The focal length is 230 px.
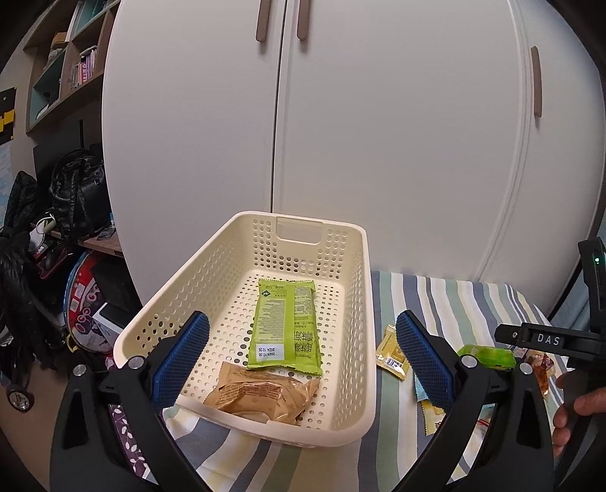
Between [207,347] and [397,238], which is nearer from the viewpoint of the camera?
[207,347]

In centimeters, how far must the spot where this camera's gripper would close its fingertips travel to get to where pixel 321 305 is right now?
20.8

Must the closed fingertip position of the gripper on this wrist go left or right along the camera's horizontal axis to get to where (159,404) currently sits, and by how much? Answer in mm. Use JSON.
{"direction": "left", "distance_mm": 46}

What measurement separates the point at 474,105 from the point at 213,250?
451 mm

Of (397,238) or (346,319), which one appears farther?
(397,238)

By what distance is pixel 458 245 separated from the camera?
0.36 m

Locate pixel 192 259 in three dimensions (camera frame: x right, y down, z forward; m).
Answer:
(-0.118, 0.012, 0.236)

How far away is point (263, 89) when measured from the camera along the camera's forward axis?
293mm

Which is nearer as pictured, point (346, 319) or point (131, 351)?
point (131, 351)

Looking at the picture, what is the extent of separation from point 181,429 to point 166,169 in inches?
16.73

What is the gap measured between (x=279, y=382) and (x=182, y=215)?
378 mm

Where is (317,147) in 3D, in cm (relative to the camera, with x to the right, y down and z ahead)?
(2.6, -15.3, 32.9)

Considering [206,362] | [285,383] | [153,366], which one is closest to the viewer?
[153,366]

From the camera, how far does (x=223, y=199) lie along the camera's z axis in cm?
39.5

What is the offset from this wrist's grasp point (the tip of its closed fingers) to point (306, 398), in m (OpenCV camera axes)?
(0.006, 0.107, 0.057)

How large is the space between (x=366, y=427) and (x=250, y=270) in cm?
31.8

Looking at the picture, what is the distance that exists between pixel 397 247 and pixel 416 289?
8.5 centimetres

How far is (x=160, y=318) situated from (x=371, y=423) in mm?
191

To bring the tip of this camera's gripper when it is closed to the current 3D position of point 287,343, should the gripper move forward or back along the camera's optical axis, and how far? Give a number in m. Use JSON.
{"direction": "forward", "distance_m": 0.097}

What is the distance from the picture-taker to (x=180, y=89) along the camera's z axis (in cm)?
29.8

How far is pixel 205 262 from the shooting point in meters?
0.26

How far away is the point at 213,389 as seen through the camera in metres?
0.19

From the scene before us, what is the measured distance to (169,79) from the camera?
288 mm

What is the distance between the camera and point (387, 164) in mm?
325

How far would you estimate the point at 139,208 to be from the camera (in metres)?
0.44

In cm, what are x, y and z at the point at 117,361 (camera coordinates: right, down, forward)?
(-13.1, 8.1, 11.3)

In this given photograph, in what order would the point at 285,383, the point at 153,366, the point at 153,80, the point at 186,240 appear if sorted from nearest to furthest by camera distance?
the point at 153,366 → the point at 285,383 → the point at 153,80 → the point at 186,240
